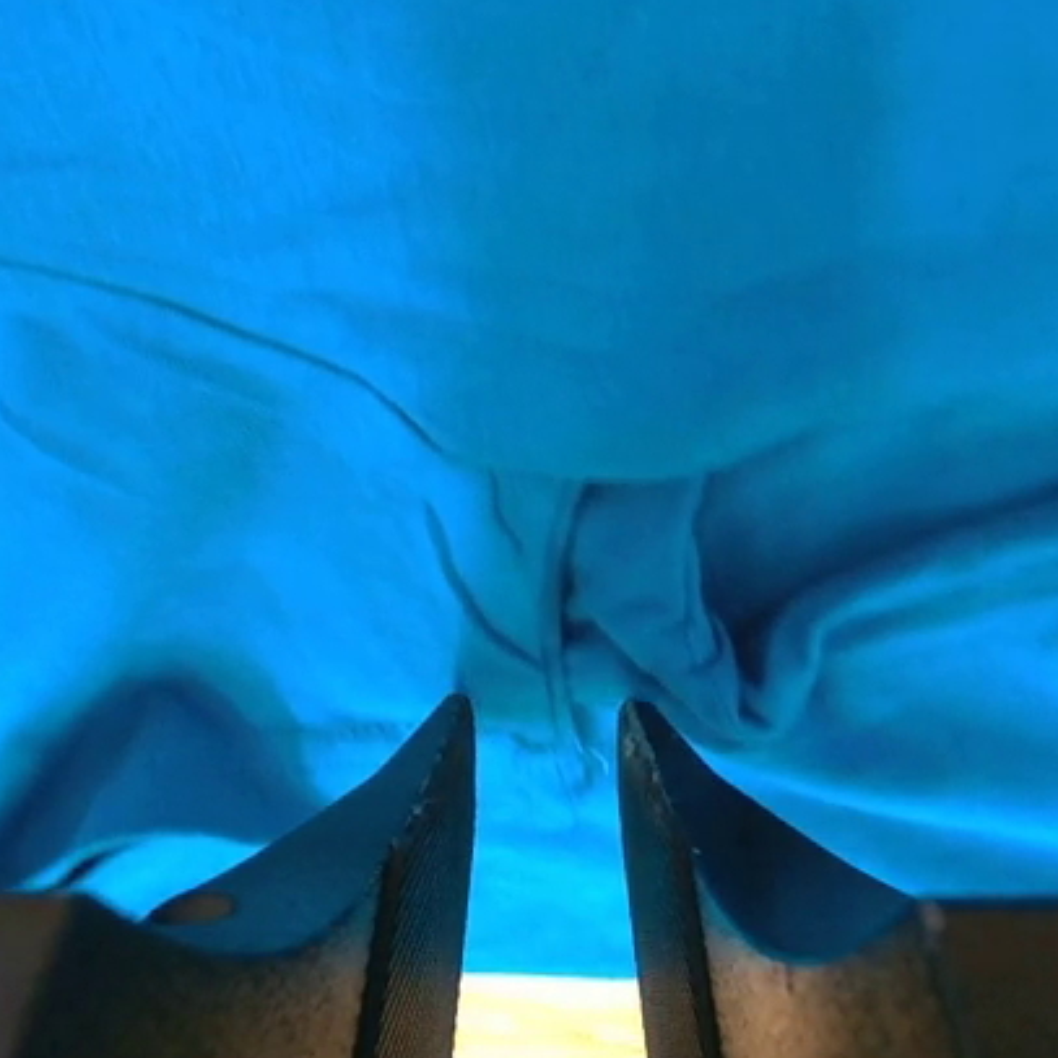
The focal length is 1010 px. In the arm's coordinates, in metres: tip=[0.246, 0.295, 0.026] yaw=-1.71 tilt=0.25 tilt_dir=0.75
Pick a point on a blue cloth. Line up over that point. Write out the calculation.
Blue cloth: at (869, 375)
Spot straight below the gripper: (548, 729)
Offset right in the image ≈ 0.034 m
Offset up in the image ≈ 0.063 m
Image right, in the arm's axes = (cos(yaw), sin(yaw)) = (cos(-1.71), sin(-1.71)) = (-0.139, -0.990)
Image up, in the arm's axes = (-sin(yaw), cos(yaw)) = (0.990, -0.139)
Move = offset right * image right + offset up * image up = 0.034 * (-0.139, -0.990) + 0.063 * (0.990, -0.139) = (0.058, -0.042) m
Goal = tip + move = (0.246, 0.295) + (0.058, -0.042) = (0.304, 0.253) m
Length of the move = sqrt(0.058^2 + (-0.042)^2) = 0.072 m
Lined up before moving (within 0.02 m)? 0.072 >= 0.02, so no
